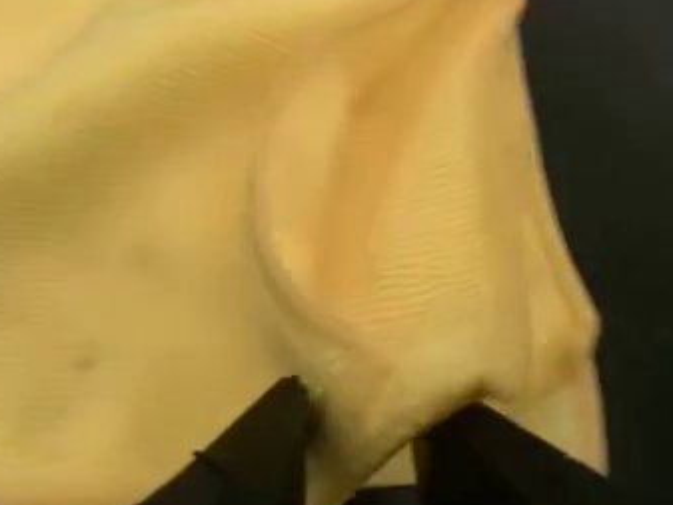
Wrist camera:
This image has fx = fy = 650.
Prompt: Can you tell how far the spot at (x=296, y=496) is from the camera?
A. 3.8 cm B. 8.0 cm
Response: B. 8.0 cm

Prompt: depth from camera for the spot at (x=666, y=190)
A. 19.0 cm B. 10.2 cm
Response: A. 19.0 cm

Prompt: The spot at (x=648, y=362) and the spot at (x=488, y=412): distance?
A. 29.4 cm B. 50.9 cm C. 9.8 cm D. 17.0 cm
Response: C. 9.8 cm

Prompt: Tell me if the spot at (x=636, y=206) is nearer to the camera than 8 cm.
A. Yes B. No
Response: B. No

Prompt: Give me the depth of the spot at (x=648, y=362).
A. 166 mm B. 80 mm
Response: A. 166 mm

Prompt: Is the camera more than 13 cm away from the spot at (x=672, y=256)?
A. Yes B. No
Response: A. Yes

